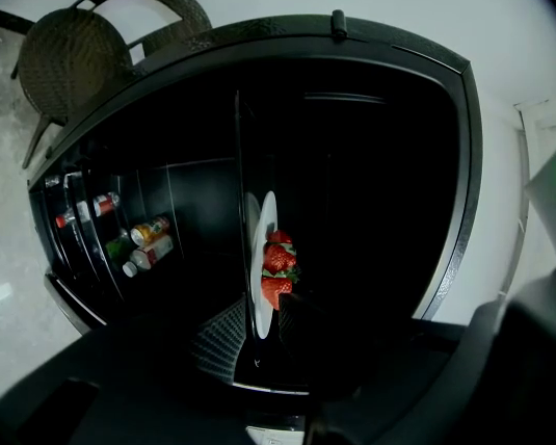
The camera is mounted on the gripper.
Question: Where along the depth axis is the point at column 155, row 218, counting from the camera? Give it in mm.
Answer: It's about 390 millimetres away.

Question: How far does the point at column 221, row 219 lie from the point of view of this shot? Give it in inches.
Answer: The point at column 221, row 219 sits about 15.8 inches away.

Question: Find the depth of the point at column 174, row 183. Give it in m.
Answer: Roughly 0.377 metres.

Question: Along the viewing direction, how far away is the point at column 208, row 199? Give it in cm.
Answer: It's 38.4 centimetres away.

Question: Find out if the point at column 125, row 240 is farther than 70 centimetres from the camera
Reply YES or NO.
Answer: NO

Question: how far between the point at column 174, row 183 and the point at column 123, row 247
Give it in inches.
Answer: Looks like 10.8 inches.

